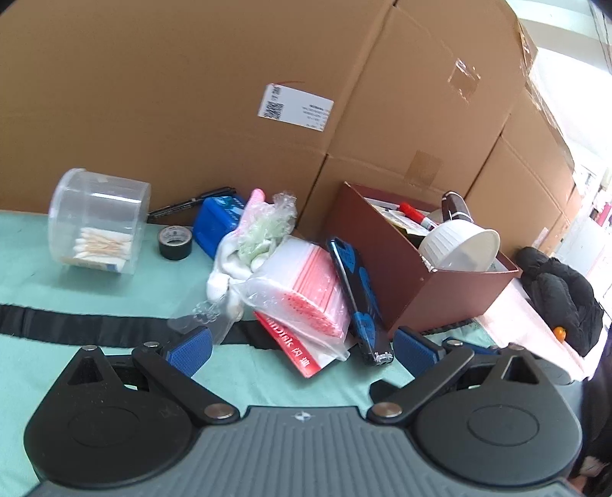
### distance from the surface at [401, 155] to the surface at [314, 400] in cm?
That's roughly 33.4 cm.

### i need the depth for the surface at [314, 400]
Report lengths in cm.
Approximately 20.6 cm.

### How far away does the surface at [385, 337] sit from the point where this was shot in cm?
It's about 26.6 cm away.

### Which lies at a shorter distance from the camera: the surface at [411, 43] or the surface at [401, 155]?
The surface at [411, 43] is closest.

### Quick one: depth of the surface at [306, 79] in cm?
Roughly 26.1 cm from the viewpoint.

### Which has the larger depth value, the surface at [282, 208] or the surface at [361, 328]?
The surface at [282, 208] is more distant.

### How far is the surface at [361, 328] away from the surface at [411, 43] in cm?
Approximately 33.5 cm.

